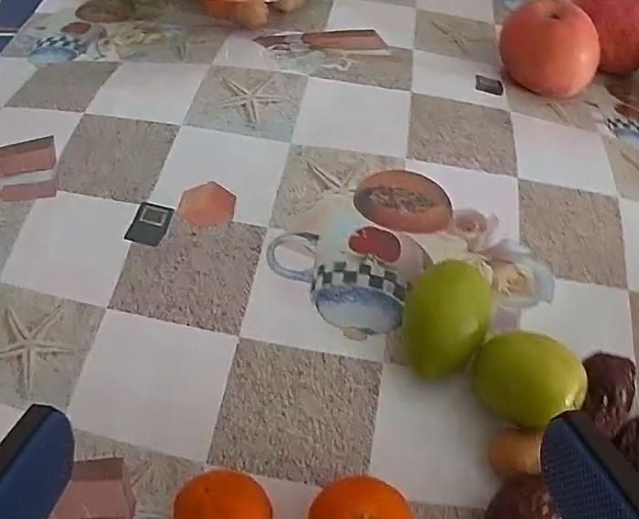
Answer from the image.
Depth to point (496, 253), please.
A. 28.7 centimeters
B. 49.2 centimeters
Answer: A. 28.7 centimeters
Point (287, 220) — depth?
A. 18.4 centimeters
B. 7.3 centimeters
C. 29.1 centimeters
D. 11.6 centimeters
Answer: C. 29.1 centimeters
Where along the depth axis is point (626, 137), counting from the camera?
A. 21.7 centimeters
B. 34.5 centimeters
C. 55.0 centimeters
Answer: B. 34.5 centimeters
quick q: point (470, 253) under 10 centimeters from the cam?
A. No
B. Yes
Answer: A. No
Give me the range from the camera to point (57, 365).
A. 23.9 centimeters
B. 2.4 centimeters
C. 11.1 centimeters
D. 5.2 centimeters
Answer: A. 23.9 centimeters
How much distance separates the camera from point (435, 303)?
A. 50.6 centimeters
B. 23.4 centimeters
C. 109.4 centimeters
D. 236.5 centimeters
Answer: B. 23.4 centimeters
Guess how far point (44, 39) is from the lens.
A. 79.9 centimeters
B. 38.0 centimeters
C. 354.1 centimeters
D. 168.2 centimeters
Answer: B. 38.0 centimeters
